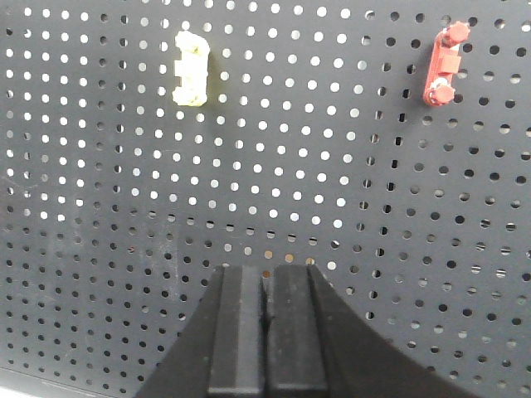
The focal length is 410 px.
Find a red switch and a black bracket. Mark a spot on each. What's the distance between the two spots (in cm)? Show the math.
Red switch: at (440, 91), depth ~ 25.0 cm
Black bracket: at (303, 344), depth ~ 8.0 cm
Offset across the image ~ 13.2 cm
Depth offset = 25.0 - 8.0 = 17.0 cm
Straight-line distance = sqrt(offset across the image**2 + depth offset**2) = sqrt(13.2**2 + 17.0**2) = 21.5 cm
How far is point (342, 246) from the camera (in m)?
0.308
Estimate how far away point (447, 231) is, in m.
0.293
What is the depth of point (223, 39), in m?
0.304
